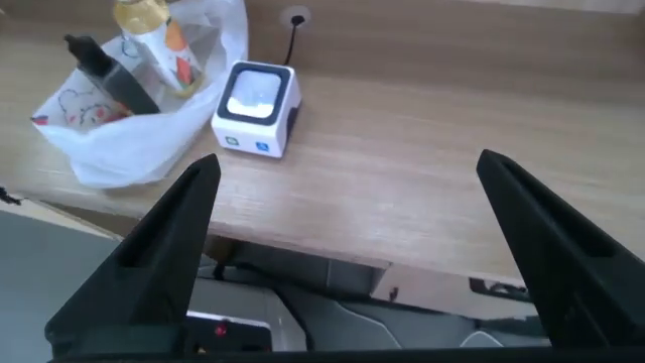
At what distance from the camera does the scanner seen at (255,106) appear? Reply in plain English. Around 0.437 meters.
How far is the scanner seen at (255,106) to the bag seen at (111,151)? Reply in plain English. Best guess: 0.183 meters.
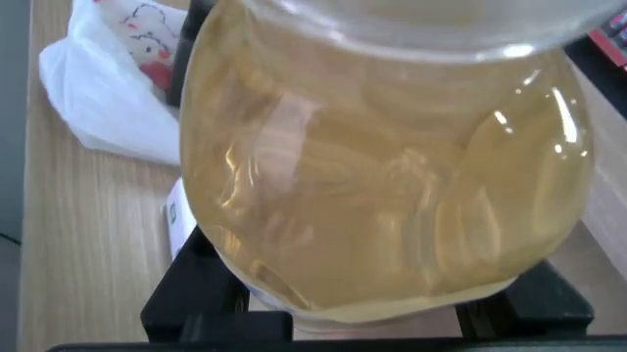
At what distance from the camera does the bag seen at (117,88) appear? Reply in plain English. Around 0.274 meters.
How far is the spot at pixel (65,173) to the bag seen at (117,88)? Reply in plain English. Best guess: 0.098 meters.
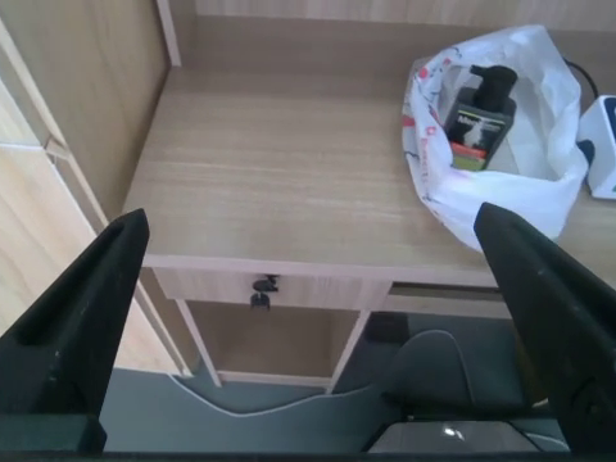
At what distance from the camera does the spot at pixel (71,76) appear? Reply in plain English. Around 0.391 meters.
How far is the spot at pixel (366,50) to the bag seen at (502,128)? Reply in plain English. Best guess: 0.299 meters.
